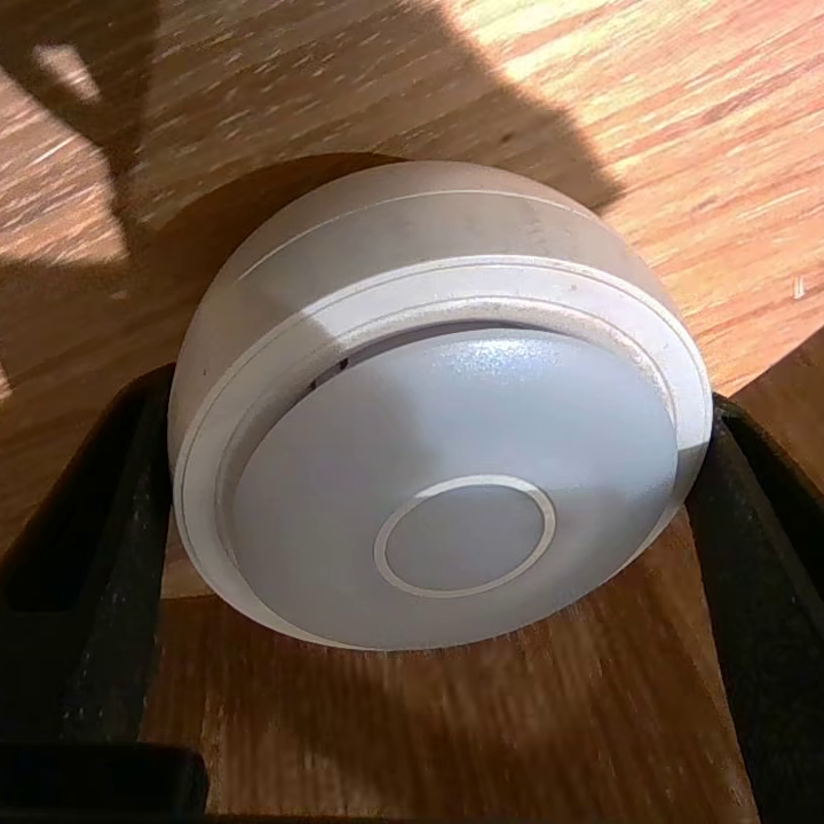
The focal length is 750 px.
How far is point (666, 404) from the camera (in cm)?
10.0
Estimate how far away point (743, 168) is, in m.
0.14
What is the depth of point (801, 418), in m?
0.17
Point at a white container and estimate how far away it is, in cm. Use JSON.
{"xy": [443, 387], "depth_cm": 8.8}
